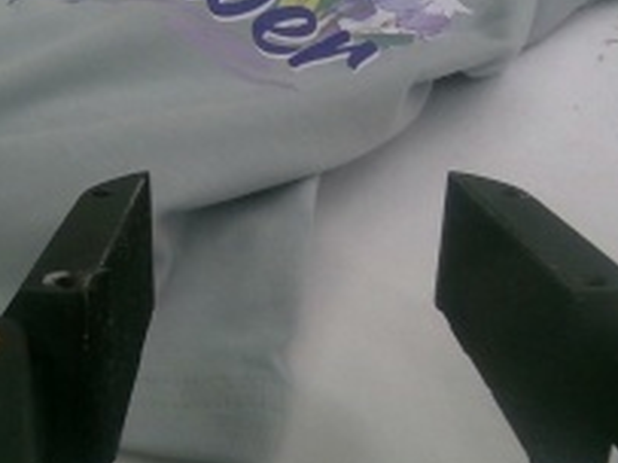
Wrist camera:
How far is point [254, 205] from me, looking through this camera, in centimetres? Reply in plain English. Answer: Looking through the camera, point [254, 205] is about 16.5cm away.
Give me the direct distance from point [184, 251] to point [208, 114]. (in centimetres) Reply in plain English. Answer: The vector from point [184, 251] to point [208, 114] has a length of 3.8cm.
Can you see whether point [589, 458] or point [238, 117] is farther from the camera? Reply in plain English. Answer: Comparing how far point [589, 458] and point [238, 117] are from the camera, the farther is point [238, 117].
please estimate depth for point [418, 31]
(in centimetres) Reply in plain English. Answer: The camera is separated from point [418, 31] by 20.3cm.
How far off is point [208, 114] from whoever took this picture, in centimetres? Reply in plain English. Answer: Seen from the camera, point [208, 114] lies at a depth of 17.3cm.
